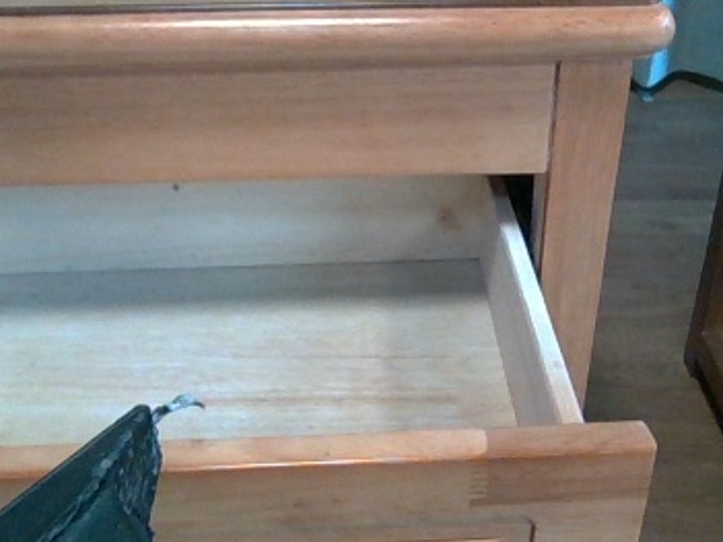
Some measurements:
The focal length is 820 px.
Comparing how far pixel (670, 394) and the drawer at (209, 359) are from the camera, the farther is pixel (670, 394).
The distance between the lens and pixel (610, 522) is 28.1cm.
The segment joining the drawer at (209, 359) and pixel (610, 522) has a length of 26.5cm.
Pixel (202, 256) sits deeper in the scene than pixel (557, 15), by 18.2cm.
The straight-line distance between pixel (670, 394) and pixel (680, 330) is 12.2cm.
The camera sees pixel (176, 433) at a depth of 43.1cm.
